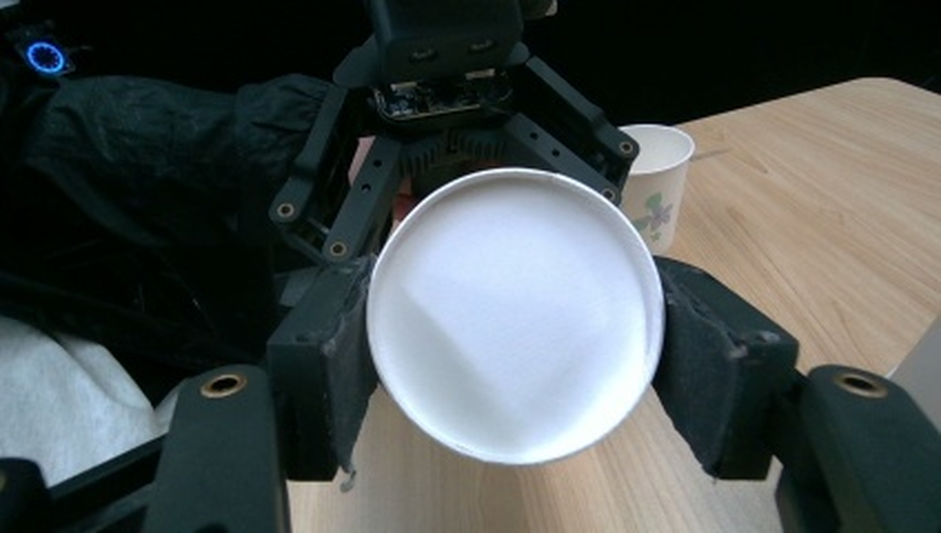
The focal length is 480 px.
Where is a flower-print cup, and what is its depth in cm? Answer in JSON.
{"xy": [655, 185], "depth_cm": 31.5}
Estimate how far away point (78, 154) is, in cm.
29.1
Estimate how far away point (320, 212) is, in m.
0.163
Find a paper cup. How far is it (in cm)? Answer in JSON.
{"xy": [513, 312], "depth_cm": 8.8}
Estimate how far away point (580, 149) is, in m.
0.180
